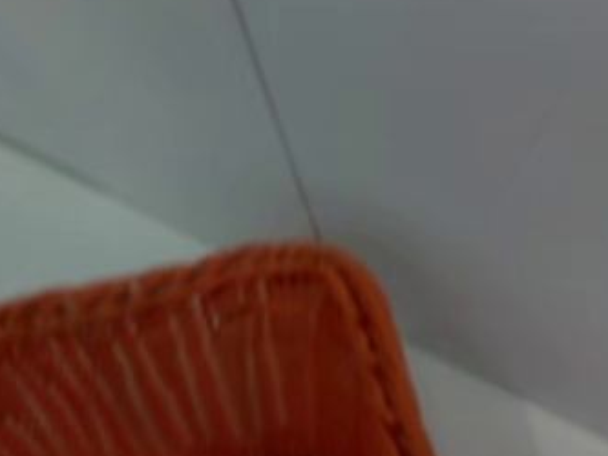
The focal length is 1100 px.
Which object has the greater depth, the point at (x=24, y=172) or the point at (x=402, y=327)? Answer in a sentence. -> The point at (x=24, y=172) is the farther one.
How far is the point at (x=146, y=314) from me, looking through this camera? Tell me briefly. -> 40.7 centimeters.
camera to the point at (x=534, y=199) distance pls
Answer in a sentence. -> That's 34.0 centimeters.
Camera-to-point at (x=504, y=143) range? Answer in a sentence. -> I'd estimate 32.9 centimeters.
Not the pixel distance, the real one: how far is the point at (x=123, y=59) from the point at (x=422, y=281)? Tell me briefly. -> approx 15.6 centimeters
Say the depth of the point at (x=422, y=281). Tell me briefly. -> About 42.5 centimeters.
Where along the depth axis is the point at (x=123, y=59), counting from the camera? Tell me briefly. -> About 46.1 centimeters from the camera.
